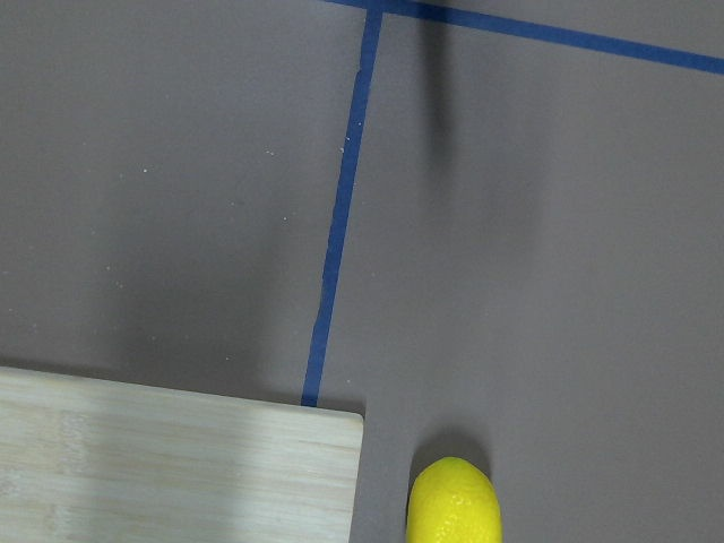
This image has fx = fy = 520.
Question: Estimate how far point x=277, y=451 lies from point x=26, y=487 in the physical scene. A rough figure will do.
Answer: Roughly 15 centimetres.

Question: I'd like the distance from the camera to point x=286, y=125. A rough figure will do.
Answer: 33 centimetres or so.

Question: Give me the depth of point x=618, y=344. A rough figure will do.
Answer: Roughly 34 centimetres from the viewpoint.

